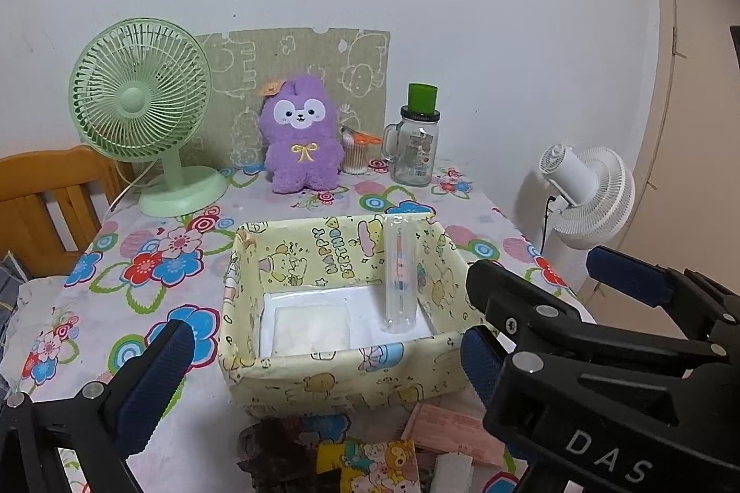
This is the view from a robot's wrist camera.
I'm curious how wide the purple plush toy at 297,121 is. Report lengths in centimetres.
11.9 centimetres
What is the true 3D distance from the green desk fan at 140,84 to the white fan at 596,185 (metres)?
0.944 metres
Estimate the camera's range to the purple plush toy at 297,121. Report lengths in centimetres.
52.6 centimetres
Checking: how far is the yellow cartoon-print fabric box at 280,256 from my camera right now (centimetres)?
31.2 centimetres
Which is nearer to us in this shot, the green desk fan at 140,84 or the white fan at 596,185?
the green desk fan
